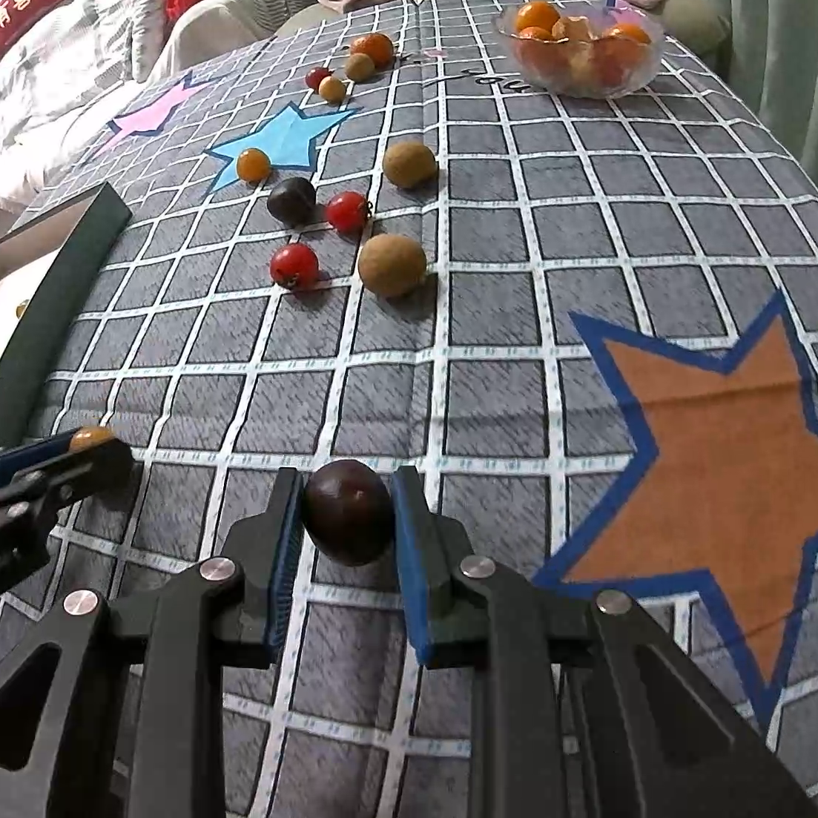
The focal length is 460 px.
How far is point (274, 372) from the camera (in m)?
0.18
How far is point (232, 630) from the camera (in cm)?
6.4
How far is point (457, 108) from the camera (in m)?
0.26
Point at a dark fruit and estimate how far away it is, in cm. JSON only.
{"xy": [348, 522], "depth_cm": 10.5}
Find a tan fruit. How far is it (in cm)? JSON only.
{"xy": [390, 264], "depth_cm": 17.1}
